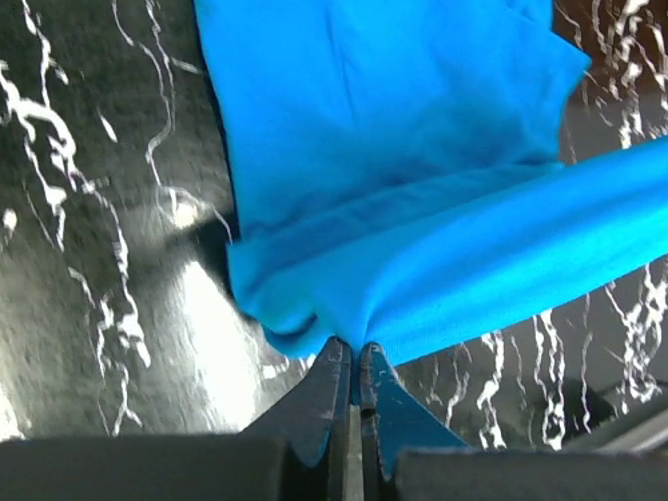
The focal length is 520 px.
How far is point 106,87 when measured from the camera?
0.251 m

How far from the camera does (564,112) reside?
37.1 cm

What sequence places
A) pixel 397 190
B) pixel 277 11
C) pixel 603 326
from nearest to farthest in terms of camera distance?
1. pixel 277 11
2. pixel 397 190
3. pixel 603 326

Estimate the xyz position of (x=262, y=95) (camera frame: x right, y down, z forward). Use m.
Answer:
(-0.036, -0.078, 0.269)

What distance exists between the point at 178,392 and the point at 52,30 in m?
0.180

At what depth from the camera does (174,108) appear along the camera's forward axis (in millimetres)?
264

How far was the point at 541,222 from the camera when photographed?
0.555ft

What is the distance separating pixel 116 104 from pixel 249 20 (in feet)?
0.246

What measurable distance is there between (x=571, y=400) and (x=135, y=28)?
396mm

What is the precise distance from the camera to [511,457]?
0.105 ft

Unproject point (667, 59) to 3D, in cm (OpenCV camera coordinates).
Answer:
(26.9, -15.4, 41.1)

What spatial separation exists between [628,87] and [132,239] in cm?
37.3

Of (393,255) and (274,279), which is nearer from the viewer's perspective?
(393,255)

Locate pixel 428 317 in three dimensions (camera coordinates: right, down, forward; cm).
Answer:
(2.8, 2.0, 15.4)

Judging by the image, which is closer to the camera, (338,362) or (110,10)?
(338,362)

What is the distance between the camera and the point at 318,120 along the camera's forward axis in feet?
0.926

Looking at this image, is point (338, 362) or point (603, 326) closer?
point (338, 362)

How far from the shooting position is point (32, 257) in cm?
24.4

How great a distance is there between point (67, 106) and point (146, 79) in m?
0.037

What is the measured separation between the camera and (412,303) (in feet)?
0.492

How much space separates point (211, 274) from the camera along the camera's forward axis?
27.9 centimetres

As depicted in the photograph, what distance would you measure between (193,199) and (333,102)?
9.0 cm

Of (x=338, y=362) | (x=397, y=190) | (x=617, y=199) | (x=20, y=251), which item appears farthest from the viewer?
(x=397, y=190)
